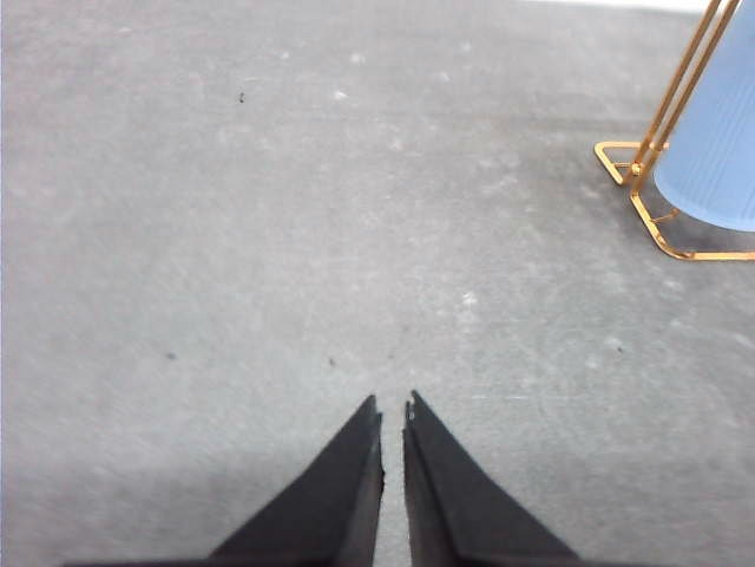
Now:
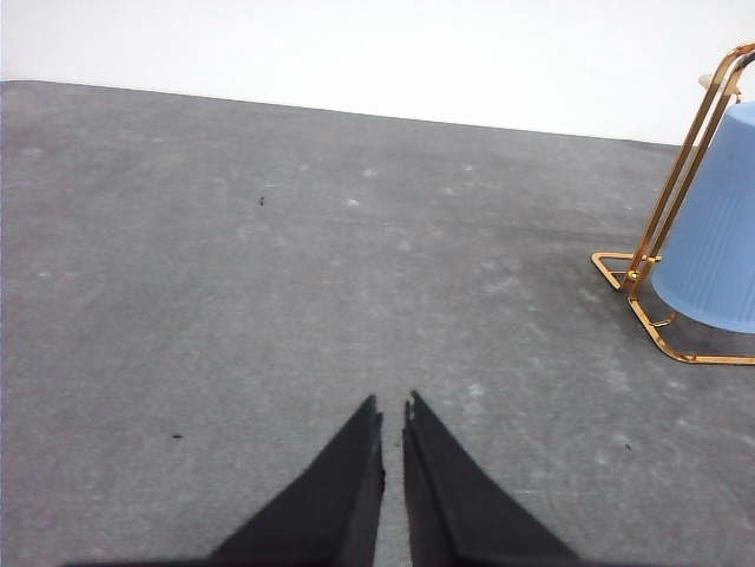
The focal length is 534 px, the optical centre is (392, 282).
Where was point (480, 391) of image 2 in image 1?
[474, 299]
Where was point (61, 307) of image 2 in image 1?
[41, 226]
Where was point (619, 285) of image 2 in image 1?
[622, 179]
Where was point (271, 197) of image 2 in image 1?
[252, 93]
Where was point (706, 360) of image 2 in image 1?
[704, 257]
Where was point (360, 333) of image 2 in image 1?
[351, 243]
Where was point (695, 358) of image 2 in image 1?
[694, 255]
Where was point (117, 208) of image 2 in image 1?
[88, 113]
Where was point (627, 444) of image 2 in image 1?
[618, 347]
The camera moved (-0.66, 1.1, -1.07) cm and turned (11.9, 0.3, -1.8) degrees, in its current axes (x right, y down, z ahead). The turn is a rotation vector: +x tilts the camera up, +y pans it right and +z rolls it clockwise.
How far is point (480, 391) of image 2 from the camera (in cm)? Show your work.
In image 1: (474, 299)
Lens distortion: small
With the camera's turn undone = (474, 299) rotated by (-11.9, -0.3, 1.8) degrees = (471, 415)
Shift in y = 415 - 391 = 24 px
Pixels from centre = 415 - 282 = 133 px
Depth = (focal length · move down - pixels from centre · move ahead) / shift = (534 · 1.1 - 133 · (-1.07)) / 24 = (587.4 - (-142.31)) / 24 = 729.71 / 24 = 30.4 cm
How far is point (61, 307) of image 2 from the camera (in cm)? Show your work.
In image 1: (41, 226)
Lens distortion: small
With the camera's turn undone = (41, 226) rotated by (-11.9, -0.3, 1.8) degrees = (38, 326)
Shift in x = 38 - 61 = -23 px
Pixels from centre = 38 - 392 = -354 px
Depth = (focal length · move right - pixels from centre · move ahead) / shift = (534 · (-0.66) - (-354) · (-1.07)) / (-23) = (-352.44 - 378.78) / (-23) = -731.22 / (-23) = 31.8 cm
